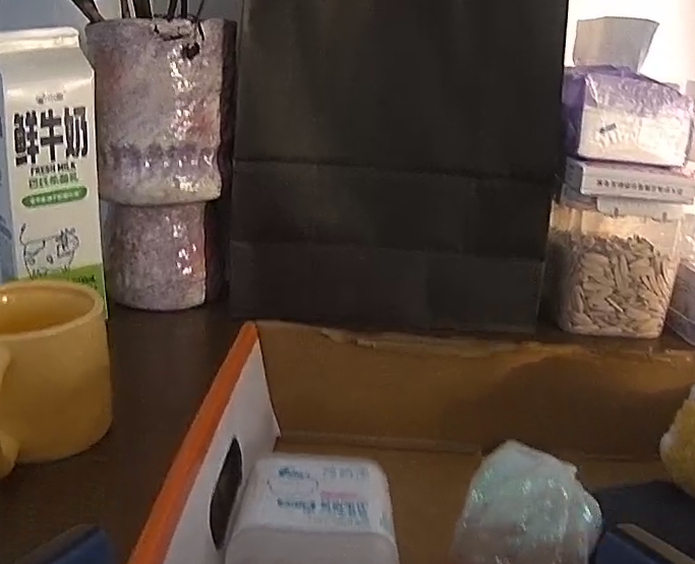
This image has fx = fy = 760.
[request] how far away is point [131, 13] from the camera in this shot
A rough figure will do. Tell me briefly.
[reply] In camera coordinates, point [131, 13] has a depth of 55 cm.
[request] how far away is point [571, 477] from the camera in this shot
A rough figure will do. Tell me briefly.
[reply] In camera coordinates, point [571, 477] has a depth of 29 cm.
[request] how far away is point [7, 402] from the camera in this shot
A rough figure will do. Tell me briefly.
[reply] In camera coordinates, point [7, 402] has a depth of 36 cm.
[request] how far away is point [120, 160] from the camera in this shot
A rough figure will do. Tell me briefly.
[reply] In camera coordinates, point [120, 160] has a depth of 57 cm.
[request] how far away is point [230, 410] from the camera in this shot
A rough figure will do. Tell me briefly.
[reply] In camera coordinates, point [230, 410] has a depth of 33 cm.
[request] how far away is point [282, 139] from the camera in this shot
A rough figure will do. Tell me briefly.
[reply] In camera coordinates, point [282, 139] has a depth of 58 cm.
